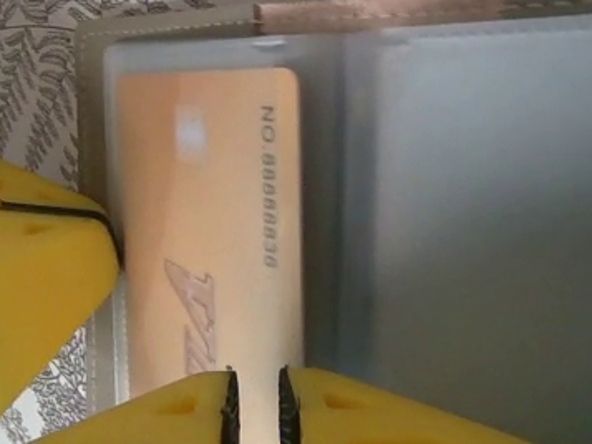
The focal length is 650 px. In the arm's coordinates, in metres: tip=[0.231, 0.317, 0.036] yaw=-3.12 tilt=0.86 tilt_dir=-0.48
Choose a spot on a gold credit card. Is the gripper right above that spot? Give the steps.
Gold credit card: pixel (208, 139)
Going straight down, the gripper lands at: (332, 365)
Gap right in the picture: about -0.021 m
Gap up in the picture: about 0.036 m
Picture right, in the arm's axes = (cos(yaw), sin(yaw)) = (cos(-3.12), sin(-3.12)) = (-1.000, -0.022)
Picture up, in the arm's axes = (-sin(yaw), cos(yaw)) = (0.022, -1.000)
Move = gap right * picture right + gap up * picture up = -0.021 * (-1.000, -0.022) + 0.036 * (0.022, -1.000) = (0.022, -0.036) m
Target = tip + move = (0.231, 0.317) + (0.022, -0.036) = (0.253, 0.281) m
Length of the move = sqrt(0.022^2 + (-0.036)^2) = 0.042 m
Lined up (within 0.02 m)? 0.042 >= 0.02, so no
